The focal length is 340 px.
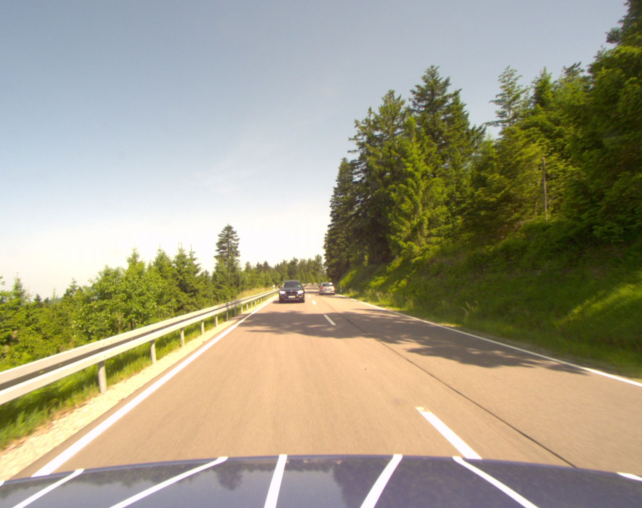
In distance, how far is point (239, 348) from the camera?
27.5 ft

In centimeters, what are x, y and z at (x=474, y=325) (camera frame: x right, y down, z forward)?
(524, 256, 1240)

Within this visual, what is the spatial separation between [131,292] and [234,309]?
45.4 feet

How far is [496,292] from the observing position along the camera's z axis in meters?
15.0

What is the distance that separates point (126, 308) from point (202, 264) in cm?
2015

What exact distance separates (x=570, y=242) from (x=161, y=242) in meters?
38.7

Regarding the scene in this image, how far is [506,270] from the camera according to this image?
53.2ft

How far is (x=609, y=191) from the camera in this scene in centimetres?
1137

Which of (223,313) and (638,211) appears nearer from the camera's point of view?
(638,211)

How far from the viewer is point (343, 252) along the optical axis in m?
74.9

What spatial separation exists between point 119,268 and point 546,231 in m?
27.4

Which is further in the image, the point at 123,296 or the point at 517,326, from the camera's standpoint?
the point at 123,296

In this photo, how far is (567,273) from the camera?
12.8m

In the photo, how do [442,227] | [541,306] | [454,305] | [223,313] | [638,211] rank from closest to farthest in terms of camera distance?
[638,211], [541,306], [223,313], [454,305], [442,227]

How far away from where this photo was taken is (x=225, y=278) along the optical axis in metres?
62.9

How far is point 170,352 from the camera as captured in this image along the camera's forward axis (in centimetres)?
790

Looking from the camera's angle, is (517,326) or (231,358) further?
(517,326)

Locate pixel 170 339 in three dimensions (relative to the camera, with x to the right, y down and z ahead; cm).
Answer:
(-398, 223, 830)

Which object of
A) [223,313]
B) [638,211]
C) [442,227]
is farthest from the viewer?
[442,227]

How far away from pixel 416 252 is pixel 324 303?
842cm

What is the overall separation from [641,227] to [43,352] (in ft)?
88.0

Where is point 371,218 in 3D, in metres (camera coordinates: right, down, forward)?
(5.28, -3.87, 39.83)

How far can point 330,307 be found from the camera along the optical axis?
21286 mm
